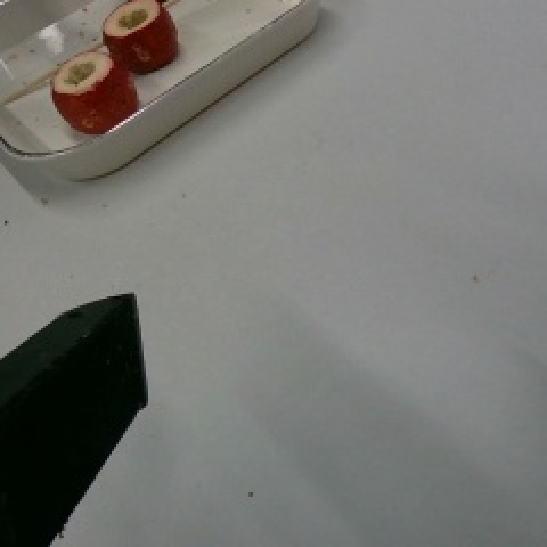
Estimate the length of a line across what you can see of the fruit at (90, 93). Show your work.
True size ≈ 3.0 cm
Opposite edges: (60, 115), (126, 69)
Size in pixels = √((126 − 60)² + (115 − 69)²) = 80 px
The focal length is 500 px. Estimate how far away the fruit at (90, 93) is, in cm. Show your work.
Distance = focal length × true size / size in pixels = 500 × 3.0 / 80 = 18.8 cm
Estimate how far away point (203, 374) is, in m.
0.13
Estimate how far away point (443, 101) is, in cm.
17.7
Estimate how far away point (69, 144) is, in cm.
19.5
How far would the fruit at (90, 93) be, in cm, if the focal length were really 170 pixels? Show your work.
Distance = focal length × true size / size in pixels = 170 × 3.0 / 80 = 6.4 cm
